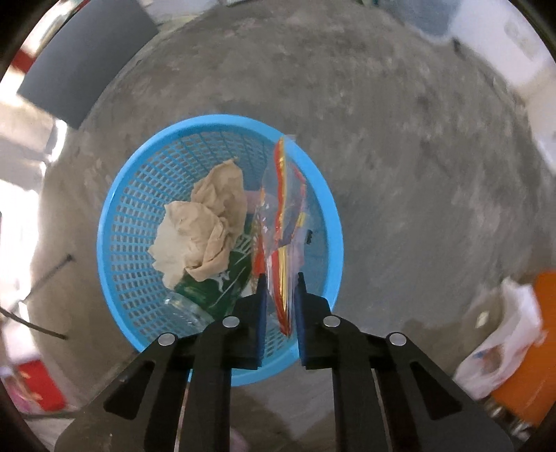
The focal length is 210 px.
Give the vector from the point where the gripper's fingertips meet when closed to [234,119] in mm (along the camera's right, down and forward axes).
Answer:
(-47, -138, 47)

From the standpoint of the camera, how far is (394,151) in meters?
0.391

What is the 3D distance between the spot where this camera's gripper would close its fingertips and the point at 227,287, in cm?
11.0

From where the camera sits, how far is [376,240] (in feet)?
1.242

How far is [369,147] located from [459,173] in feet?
0.830

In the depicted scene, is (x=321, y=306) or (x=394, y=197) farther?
(x=394, y=197)

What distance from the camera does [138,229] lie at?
216 millimetres

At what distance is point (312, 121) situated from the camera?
40.6cm

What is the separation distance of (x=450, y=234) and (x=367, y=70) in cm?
45.5

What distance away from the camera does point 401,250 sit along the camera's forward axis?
374 millimetres

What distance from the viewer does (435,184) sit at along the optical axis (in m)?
0.380

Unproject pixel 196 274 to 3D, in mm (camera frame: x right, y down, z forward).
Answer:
(-90, 46, 203)

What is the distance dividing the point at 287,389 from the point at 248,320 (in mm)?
431

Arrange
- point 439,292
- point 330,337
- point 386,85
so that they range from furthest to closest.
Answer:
point 386,85, point 439,292, point 330,337

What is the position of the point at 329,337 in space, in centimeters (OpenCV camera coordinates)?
(1.6, 3.9, 6.9)

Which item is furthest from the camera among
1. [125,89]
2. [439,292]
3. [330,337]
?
[125,89]

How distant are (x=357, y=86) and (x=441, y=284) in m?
0.496

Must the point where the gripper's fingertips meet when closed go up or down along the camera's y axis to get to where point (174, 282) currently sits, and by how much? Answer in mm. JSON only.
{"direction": "down", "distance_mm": 26}

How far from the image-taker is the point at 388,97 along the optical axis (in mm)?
403

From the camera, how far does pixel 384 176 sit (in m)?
0.388

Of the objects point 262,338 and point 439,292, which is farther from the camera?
point 439,292

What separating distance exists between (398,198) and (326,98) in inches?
10.65

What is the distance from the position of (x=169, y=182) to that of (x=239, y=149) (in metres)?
0.101

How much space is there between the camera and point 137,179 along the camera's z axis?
0.637 ft

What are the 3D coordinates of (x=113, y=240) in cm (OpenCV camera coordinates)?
(-18.9, 1.3, 18.2)

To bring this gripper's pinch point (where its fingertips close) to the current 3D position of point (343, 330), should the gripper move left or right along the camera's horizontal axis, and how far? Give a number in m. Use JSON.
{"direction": "right", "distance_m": 0.021}

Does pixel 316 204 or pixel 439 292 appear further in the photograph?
pixel 439 292
